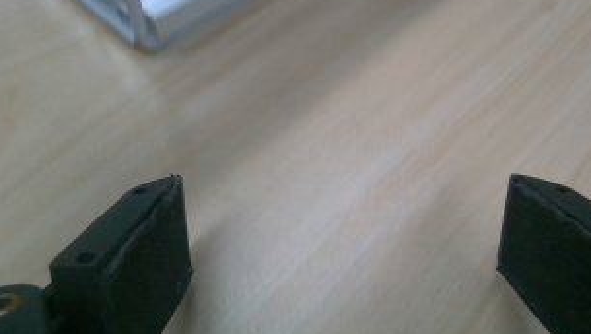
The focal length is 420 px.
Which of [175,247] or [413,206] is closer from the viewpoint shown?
[175,247]

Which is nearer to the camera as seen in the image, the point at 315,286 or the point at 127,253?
the point at 127,253

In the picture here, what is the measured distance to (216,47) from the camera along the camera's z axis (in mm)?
151

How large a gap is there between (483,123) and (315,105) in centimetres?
5.4

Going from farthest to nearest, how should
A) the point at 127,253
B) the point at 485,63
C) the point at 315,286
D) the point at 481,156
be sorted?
the point at 485,63 > the point at 481,156 > the point at 315,286 > the point at 127,253

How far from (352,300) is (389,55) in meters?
0.088

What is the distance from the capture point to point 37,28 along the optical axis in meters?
0.155

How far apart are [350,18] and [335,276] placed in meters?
0.101

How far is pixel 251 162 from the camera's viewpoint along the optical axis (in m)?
0.124

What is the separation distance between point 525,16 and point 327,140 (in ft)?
0.332

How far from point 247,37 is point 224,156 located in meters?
0.052

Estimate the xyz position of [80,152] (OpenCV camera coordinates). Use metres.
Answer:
(-0.063, -0.004, 0.125)

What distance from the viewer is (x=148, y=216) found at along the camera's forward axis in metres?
0.076

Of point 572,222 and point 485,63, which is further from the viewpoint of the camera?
point 485,63

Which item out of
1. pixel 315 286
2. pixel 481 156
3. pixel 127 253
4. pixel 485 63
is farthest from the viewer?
pixel 485 63

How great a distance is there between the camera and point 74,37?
0.499 feet

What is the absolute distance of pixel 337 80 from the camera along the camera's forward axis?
5.62 inches

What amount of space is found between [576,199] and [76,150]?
12.7 cm

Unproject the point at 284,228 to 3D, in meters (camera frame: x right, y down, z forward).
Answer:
(-0.003, 0.016, 0.113)

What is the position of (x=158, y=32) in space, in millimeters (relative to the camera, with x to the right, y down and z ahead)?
(-45, -44, 140)

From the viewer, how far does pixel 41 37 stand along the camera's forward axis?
152 millimetres

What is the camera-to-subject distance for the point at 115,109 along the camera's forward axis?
134 millimetres

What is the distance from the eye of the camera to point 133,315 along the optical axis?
0.068 meters
